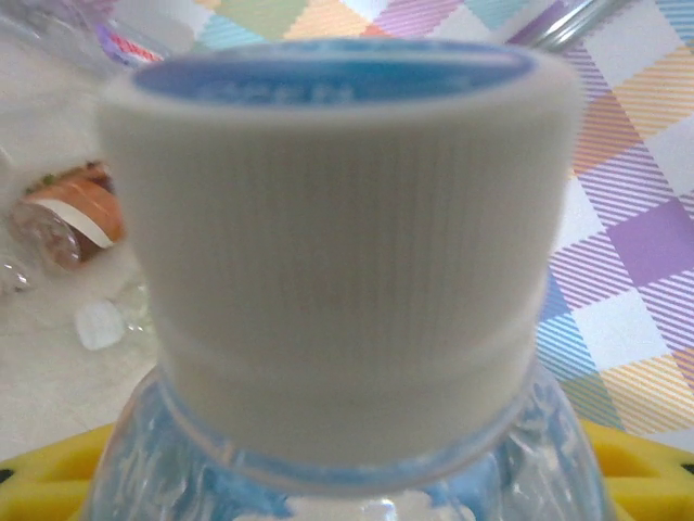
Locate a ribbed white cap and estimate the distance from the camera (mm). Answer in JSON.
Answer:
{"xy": [336, 217], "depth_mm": 89}

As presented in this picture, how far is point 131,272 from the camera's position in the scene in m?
0.358

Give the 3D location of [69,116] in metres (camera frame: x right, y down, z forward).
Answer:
(-0.209, -0.112, 0.326)

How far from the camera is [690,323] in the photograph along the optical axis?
0.518 meters

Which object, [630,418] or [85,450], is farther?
[630,418]

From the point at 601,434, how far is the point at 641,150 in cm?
63.5

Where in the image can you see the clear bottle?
[325, 488]

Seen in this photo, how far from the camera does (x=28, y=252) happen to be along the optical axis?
270mm

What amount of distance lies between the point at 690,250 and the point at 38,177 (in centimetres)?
68.5

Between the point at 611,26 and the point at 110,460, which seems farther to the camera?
the point at 611,26

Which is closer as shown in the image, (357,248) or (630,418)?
(357,248)

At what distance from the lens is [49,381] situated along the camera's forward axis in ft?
0.935

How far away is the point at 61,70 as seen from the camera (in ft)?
1.284

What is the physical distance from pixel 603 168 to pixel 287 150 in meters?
0.640

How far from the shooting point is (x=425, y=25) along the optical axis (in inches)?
22.36

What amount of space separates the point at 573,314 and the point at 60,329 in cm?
61.7

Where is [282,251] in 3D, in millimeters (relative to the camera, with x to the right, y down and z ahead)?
(-12, -2, 88)

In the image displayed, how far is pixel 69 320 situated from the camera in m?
0.310

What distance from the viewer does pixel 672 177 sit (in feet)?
1.768
